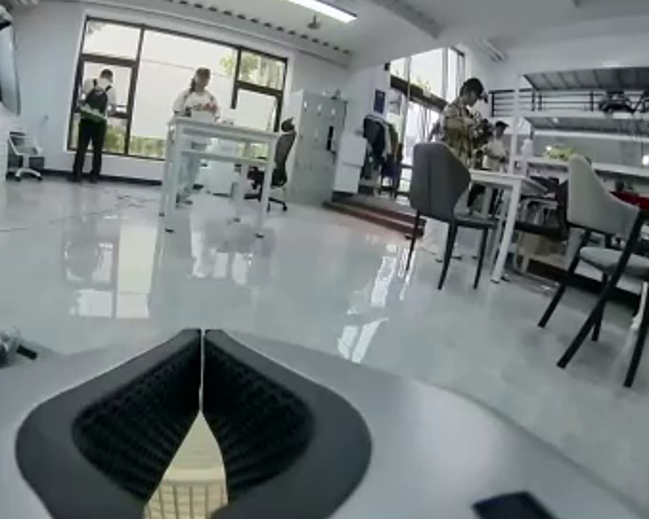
For my depth test, please say which of the surface at column 385, row 251 and the surface at column 307, row 10 is the farther object.
=> Looks like the surface at column 307, row 10.
I need to know: is the surface at column 121, row 100 over 2 m from the camera?
=> Yes
Give the depth of the surface at column 198, row 52 relative to the camera. Report lengths in meters. A rough figure will do.
=> Approximately 3.5 m.
the depth at the surface at column 343, row 251 in meters? A rough figure will do.
=> About 2.3 m.
What distance is the surface at column 67, row 257 from the camera at in meters? A rough figure will do.
=> Somewhere near 1.0 m.
Estimate the camera's range to the surface at column 272, row 0. Report lengths in meters. A rough figure will do.
=> 3.0 m or so.
Let me check the distance from the surface at column 385, row 251 to the surface at column 272, row 0. Report lengths in meters. A rough figure will do.
=> roughly 3.6 m
